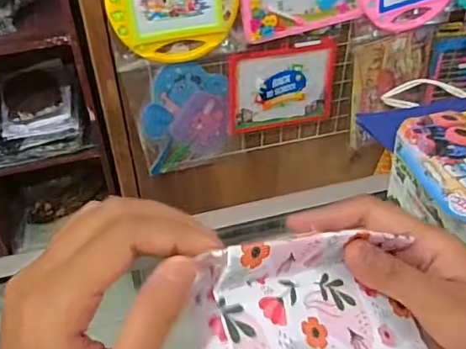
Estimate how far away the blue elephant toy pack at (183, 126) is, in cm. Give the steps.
Opposite edges: (173, 64), (173, 169)
Real size ≈ 27.2 cm
Apparent size = 169 - 64 = 105 px
Focal length ≈ 510 px
Distance = focal length · real size / apparent size = 510 · 27.2 / 105 = 132.1 cm
